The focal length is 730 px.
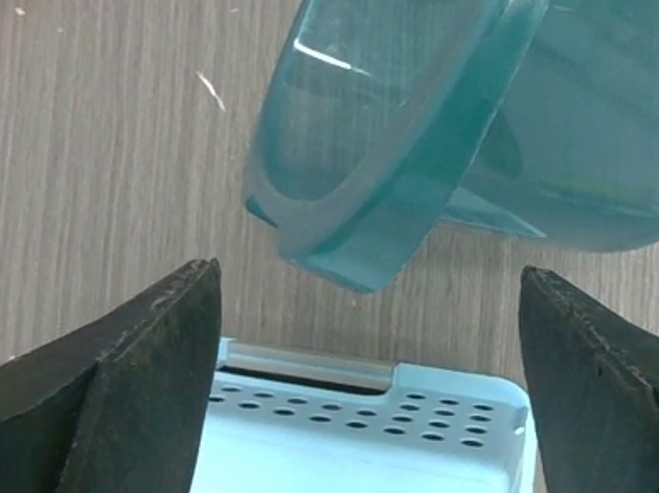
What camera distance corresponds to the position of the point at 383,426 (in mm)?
281

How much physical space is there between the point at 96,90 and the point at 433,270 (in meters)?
0.199

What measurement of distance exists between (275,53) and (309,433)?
0.607ft

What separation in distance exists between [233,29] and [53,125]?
0.365 feet

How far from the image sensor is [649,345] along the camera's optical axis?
0.323ft

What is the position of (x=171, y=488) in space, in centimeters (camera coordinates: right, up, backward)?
(-2.5, -3.8, -12.0)

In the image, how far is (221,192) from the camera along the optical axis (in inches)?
14.35

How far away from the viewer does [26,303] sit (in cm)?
39.6

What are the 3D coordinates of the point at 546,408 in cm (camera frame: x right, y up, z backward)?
(3.7, -2.7, -12.4)

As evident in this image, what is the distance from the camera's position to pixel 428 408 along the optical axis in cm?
30.9

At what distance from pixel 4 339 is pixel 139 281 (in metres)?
0.084

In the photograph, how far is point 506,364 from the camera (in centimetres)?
32.7

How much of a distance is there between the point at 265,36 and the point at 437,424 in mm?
201

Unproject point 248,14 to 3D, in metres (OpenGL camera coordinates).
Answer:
(-0.040, 0.116, -0.360)

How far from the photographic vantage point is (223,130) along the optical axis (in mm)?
364

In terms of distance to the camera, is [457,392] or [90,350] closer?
[90,350]

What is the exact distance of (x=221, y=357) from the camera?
0.349m

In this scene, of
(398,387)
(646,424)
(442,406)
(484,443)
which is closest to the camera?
(646,424)

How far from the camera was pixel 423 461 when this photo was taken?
25.6 centimetres

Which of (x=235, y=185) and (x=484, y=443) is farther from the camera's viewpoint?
(x=235, y=185)

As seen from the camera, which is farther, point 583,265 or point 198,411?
point 583,265

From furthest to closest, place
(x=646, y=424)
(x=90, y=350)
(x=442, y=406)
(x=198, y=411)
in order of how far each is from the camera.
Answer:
(x=442, y=406) → (x=198, y=411) → (x=90, y=350) → (x=646, y=424)

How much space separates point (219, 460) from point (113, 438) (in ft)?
0.614
